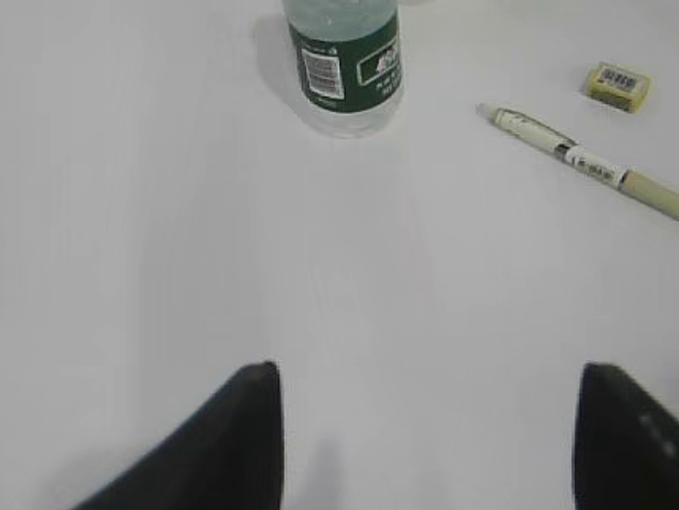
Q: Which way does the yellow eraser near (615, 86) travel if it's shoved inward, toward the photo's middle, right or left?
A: left
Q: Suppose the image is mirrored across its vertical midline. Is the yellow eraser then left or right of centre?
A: left
